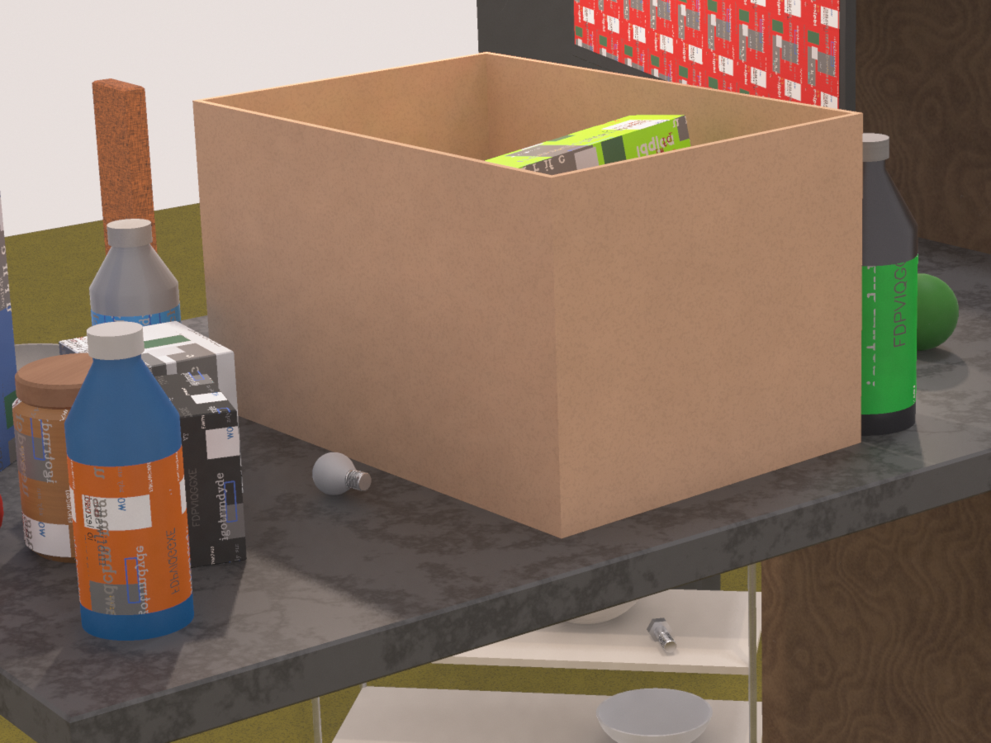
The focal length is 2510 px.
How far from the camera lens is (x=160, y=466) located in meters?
1.354

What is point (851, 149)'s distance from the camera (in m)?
1.596

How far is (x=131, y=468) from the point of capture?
134.5 cm

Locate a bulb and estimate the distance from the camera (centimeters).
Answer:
[339, 475], 157.7 centimeters

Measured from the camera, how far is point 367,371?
1.626 meters

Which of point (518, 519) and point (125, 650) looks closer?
point (125, 650)

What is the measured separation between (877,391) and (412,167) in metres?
0.355

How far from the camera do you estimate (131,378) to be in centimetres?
134.8

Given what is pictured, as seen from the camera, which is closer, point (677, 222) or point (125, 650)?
point (125, 650)

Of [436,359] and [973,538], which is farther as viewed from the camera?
[973,538]

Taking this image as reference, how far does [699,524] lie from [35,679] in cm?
41.9

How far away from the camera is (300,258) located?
1661 millimetres

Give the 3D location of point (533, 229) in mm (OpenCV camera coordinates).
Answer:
(22, -83, 1463)

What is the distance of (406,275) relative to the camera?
1571mm

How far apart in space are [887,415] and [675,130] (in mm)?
237

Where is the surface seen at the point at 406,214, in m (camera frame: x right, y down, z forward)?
(-0.055, -0.097, 1.558)

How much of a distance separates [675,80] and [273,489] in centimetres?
61.9

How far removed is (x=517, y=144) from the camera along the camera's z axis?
1868 millimetres
